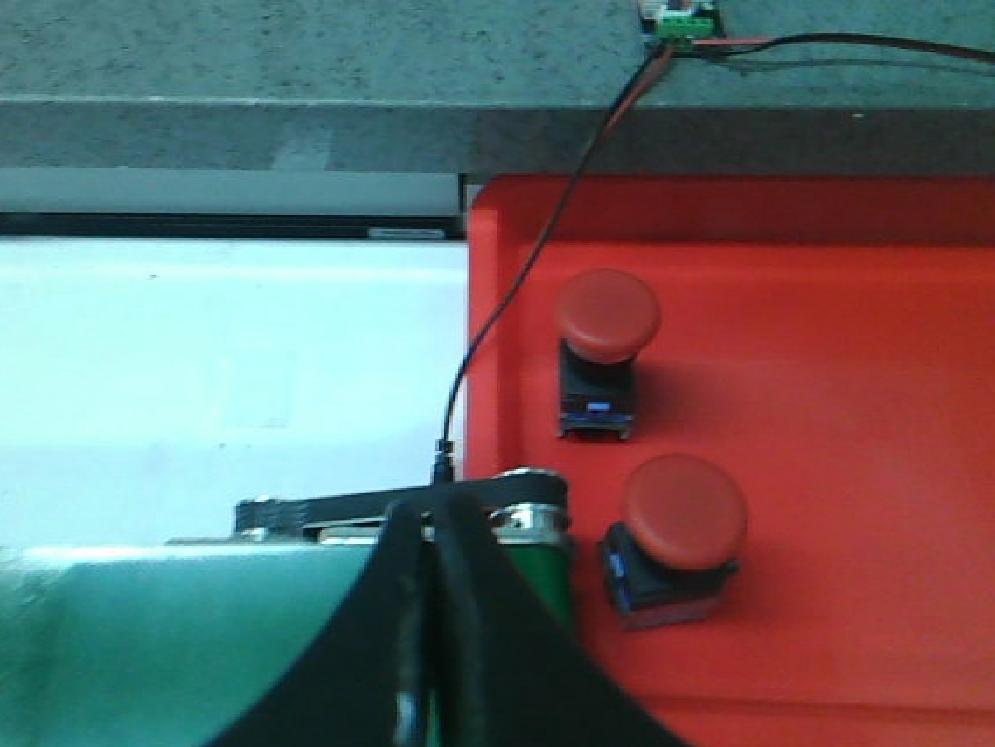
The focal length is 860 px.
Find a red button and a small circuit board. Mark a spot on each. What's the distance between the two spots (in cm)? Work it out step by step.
Red button: at (686, 508), depth: about 26.4 cm
Small circuit board: at (698, 21), depth: about 34.8 cm
Difference in the image plane: about 18.0 cm
Depth difference = 34.8 - 26.4 = 8.4 cm
Straight-line distance = sqrt(difference in the image plane^2 + depth difference^2) = sqrt(18.0^2 + 8.4^2) = 19.9 cm
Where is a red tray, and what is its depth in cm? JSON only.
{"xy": [817, 363], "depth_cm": 37.8}
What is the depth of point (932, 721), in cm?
27.9
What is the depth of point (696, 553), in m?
0.257
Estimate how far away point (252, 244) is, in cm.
43.5
